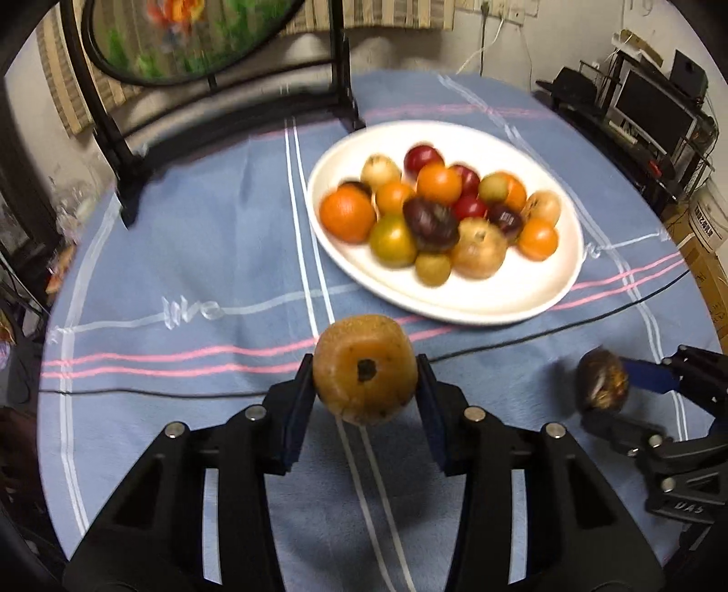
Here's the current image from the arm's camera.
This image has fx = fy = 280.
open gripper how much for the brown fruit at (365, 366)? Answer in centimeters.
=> Approximately 4.1 centimetres
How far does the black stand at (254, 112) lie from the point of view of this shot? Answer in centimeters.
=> Approximately 30.6 centimetres
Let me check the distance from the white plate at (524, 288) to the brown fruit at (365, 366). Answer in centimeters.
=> Approximately 16.4 centimetres
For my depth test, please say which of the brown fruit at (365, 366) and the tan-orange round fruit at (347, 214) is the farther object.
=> The tan-orange round fruit
